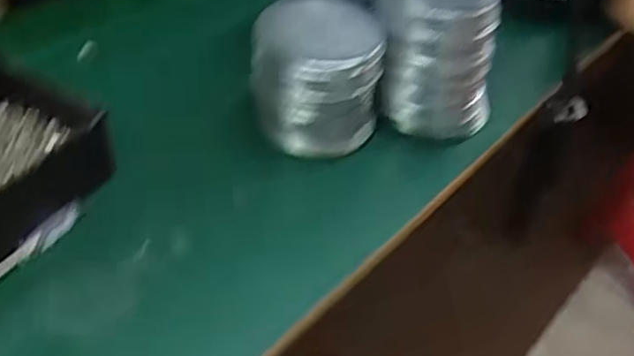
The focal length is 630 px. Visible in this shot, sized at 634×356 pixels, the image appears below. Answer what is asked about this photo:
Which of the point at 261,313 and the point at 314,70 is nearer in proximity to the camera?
the point at 314,70

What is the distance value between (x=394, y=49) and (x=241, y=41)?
0.242m

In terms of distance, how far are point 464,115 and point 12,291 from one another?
0.350 m

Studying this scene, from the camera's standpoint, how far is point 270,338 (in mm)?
541

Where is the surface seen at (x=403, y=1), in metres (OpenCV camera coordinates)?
(0.066, -0.134, 0.478)

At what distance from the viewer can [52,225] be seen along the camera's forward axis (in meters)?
0.402

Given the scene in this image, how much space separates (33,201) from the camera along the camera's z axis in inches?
15.13

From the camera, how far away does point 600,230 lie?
1262mm

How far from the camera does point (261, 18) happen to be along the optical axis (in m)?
0.480

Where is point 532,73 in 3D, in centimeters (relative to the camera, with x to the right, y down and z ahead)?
(21.8, -10.6, 63.7)

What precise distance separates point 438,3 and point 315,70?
11.2cm

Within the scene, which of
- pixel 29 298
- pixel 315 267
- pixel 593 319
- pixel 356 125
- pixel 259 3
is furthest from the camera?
pixel 593 319

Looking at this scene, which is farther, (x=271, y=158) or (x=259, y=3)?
(x=259, y=3)

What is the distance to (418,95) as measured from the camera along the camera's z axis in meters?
0.497

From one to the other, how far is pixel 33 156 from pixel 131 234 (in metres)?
0.093

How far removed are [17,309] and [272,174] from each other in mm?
189

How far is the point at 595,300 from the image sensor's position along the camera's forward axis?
4.385 ft

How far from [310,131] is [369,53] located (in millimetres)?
73

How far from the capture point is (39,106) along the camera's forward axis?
0.462 m

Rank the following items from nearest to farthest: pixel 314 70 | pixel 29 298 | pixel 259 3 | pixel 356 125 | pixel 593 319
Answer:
pixel 29 298 → pixel 314 70 → pixel 356 125 → pixel 259 3 → pixel 593 319

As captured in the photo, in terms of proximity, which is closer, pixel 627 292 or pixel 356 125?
pixel 356 125

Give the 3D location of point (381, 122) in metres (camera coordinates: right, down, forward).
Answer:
(0.053, -0.045, 0.510)

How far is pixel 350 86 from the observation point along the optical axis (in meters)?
0.453
